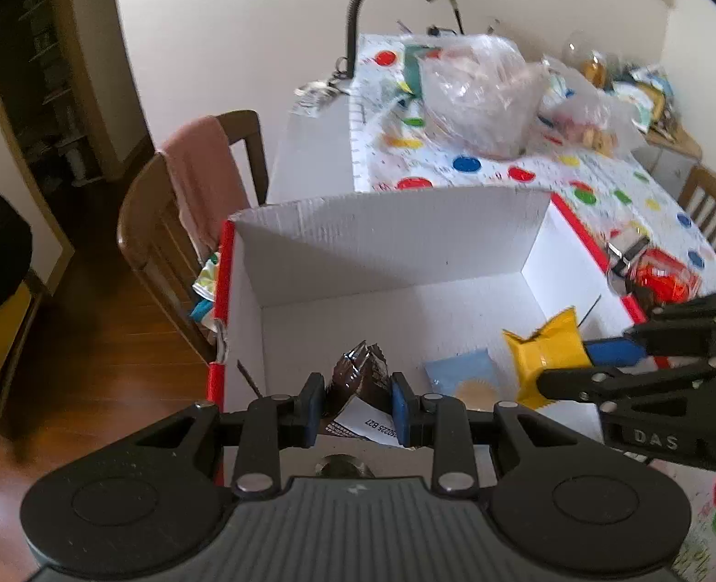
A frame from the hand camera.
Q: what depth is the point at [114, 374] at
I need it in cm.
A: 105 cm.
Q: Is the point at [286, 25] or the point at [414, 405] the nearer one?
A: The point at [414, 405].
Q: How far apart are the point at [91, 165] and the point at [102, 435] in real space, point to point? I need it in cm.
A: 224 cm.
Q: How far from the point at [286, 25] is the point at [114, 374]? I need it in cm.
A: 131 cm.
Q: Quick one: depth of the point at [102, 435]? I need it in cm.
A: 89 cm.
Q: distance from camera to the point at [553, 285]? I need it in cm.
A: 29 cm.
Q: How far is the point at [91, 165] from me, looking through this camera? I need it in cm.
A: 199 cm.
Q: Based on this photo, what's the distance between the point at [414, 405] and the point at [220, 290]? I need it in cm.
A: 14 cm.
